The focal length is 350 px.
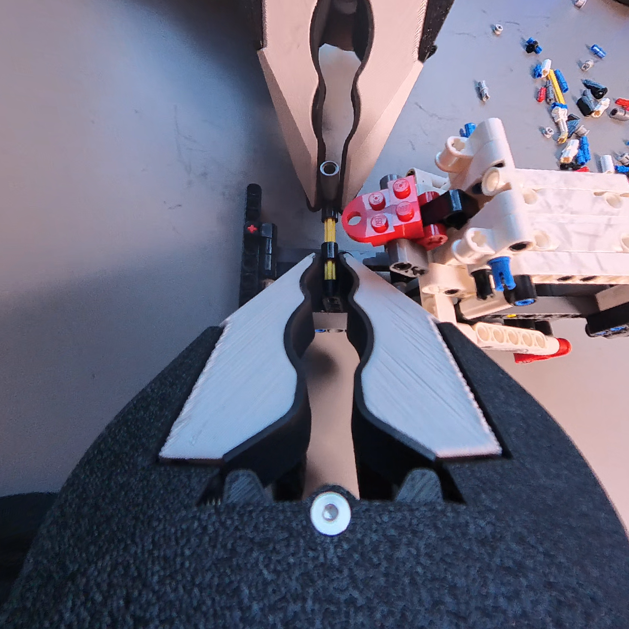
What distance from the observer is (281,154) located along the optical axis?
19.0cm

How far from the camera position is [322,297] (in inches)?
5.49

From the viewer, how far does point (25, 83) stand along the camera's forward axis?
0.554 feet

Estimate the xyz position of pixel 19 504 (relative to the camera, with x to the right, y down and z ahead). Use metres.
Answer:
(-0.091, 0.058, 0.117)

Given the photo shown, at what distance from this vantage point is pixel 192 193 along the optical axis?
0.563 ft

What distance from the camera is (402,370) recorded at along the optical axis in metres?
0.08

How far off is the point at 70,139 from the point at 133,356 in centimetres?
11.0

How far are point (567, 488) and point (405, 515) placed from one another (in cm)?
3.0

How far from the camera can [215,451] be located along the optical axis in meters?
0.07

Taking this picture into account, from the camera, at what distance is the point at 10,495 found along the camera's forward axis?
0.13 meters

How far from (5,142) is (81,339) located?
0.328 ft

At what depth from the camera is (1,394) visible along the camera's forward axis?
0.13 meters

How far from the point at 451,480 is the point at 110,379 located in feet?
0.43

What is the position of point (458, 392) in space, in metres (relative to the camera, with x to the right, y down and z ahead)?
(0.032, 0.017, 0.076)

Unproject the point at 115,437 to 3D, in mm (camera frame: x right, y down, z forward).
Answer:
(-38, 23, 71)

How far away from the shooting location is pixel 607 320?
0.394ft
